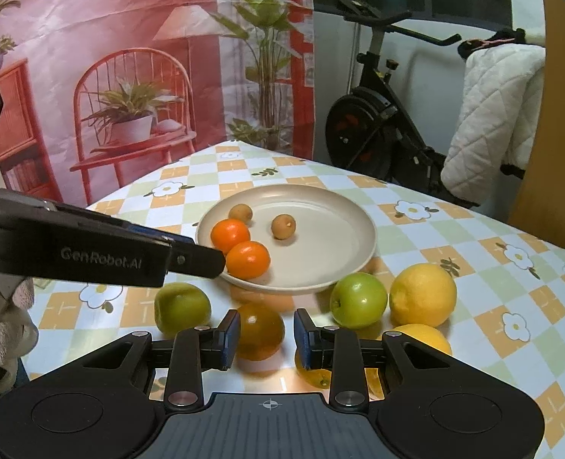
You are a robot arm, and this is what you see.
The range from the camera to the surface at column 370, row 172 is 50.1in.
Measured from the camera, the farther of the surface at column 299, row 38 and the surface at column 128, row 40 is the surface at column 299, row 38.
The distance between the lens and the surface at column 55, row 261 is 2.7in.
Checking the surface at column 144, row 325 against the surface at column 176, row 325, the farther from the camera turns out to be the surface at column 144, row 325.
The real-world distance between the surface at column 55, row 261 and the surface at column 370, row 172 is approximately 52.2in.
